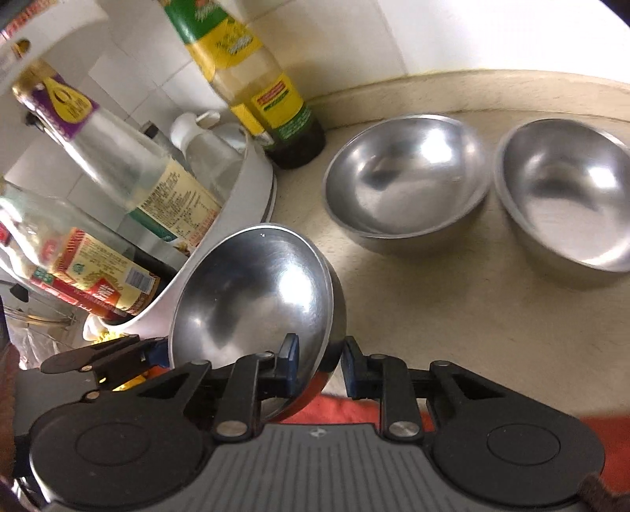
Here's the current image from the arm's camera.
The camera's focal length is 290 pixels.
<question>Which one is farther, camera-wise: the worktop seen at (452, 315) or pixel (227, 115)?
Options: pixel (227, 115) | the worktop seen at (452, 315)</question>
<answer>pixel (227, 115)</answer>
<question>Camera distance of pixel (440, 275)?
Options: 62.8 cm | 33.7 cm | 18.1 cm</question>
<answer>18.1 cm</answer>
<question>Tell me how far into the scene pixel (558, 238) sits, measured from the camera.
Options: 14.3 cm | 20.0 cm | 10.2 cm | 7.2 cm</question>
<answer>14.3 cm</answer>
<question>Where along the depth axis is pixel (301, 131), counting from the camera?
Options: 28.0 cm | 291.9 cm | 61.1 cm | 133.5 cm</question>
<answer>28.0 cm</answer>
<question>What's the depth to pixel (302, 328)?
Options: 5.6 cm | 15.1 cm | 9.2 cm | 24.8 cm</question>
<answer>15.1 cm</answer>
<question>Estimate how far from the lens pixel (484, 244) is.
Options: 25.8 cm | 11.8 cm | 17.4 cm | 38.1 cm</question>
<answer>17.4 cm</answer>
